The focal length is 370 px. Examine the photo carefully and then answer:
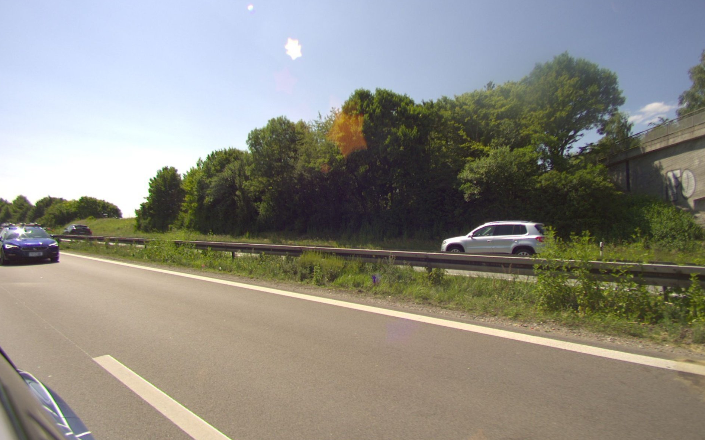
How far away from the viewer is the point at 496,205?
28.7m

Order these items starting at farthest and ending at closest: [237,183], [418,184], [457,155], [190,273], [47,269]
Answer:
[237,183], [457,155], [418,184], [47,269], [190,273]

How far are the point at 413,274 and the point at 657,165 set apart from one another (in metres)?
28.2

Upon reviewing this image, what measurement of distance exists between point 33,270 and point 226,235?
4040cm

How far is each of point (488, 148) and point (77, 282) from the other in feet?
98.5

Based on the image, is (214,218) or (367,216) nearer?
(367,216)

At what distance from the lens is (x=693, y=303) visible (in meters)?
5.27

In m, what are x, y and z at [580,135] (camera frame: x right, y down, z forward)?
(17.40, -6.29, 28.62)

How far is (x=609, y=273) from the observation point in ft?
19.1

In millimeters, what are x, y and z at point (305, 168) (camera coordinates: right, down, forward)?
(-5282, -5592, 41470)

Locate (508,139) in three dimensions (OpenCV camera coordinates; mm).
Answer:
(13728, -6885, 32762)

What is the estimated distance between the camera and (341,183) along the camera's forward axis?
1522 inches

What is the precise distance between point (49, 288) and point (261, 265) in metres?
5.17

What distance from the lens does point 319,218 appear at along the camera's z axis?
4149cm

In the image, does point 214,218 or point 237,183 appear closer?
point 237,183

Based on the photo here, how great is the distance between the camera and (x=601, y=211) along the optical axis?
2493 cm

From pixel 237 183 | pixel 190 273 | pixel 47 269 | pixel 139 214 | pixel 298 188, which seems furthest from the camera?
pixel 139 214

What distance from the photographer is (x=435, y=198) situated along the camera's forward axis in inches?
1254

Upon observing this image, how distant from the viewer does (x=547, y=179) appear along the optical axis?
2657 centimetres

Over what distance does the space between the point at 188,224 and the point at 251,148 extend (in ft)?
76.6

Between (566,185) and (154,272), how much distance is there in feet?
86.1

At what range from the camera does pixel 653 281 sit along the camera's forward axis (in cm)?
545

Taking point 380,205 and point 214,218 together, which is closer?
point 380,205
